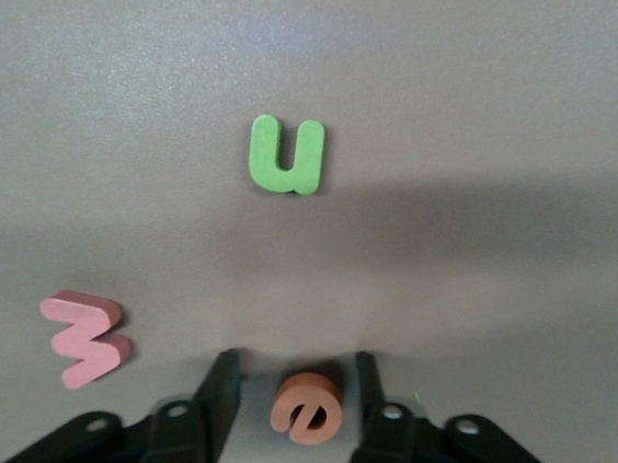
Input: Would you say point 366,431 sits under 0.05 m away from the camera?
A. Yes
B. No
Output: B.
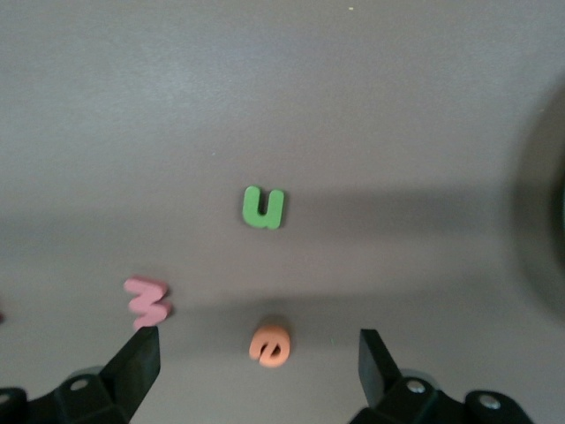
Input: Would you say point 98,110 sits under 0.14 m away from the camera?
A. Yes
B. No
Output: B.
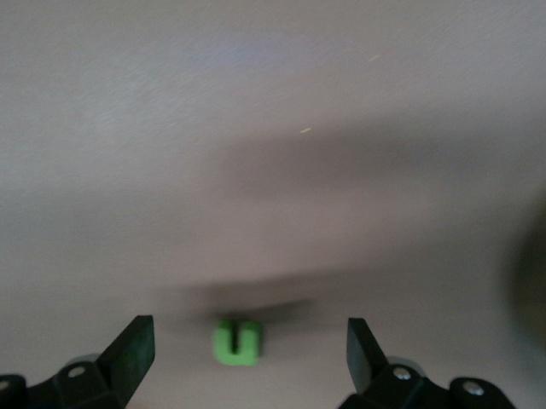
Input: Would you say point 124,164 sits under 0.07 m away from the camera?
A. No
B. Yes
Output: A.
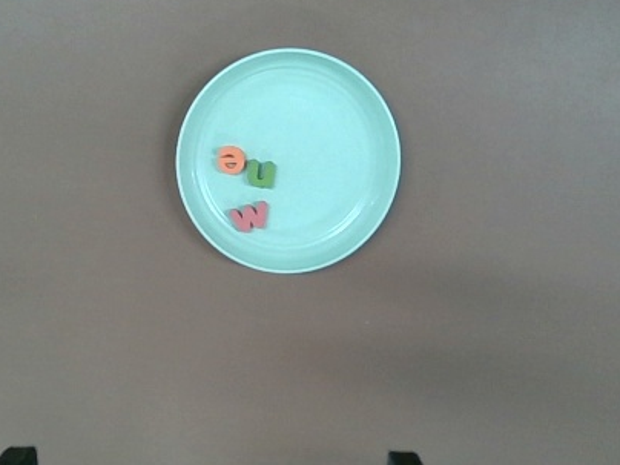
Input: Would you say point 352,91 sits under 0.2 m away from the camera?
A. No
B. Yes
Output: A.
